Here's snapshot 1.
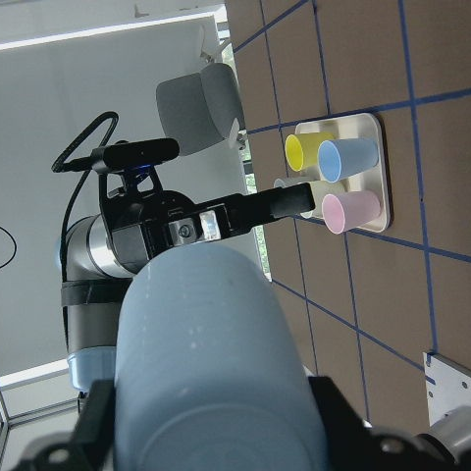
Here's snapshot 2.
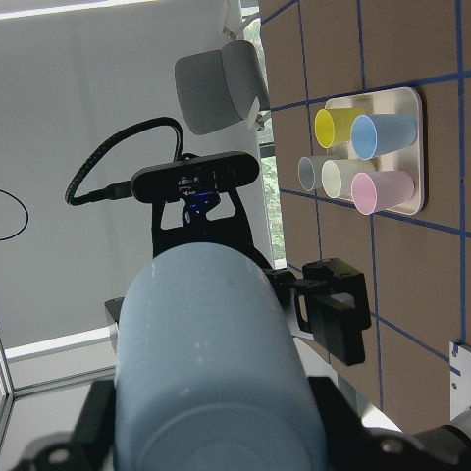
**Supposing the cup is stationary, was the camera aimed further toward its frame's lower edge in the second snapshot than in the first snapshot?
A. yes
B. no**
A. yes

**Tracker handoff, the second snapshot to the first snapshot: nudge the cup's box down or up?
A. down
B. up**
A. down

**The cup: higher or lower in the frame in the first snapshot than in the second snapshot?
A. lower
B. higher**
A. lower

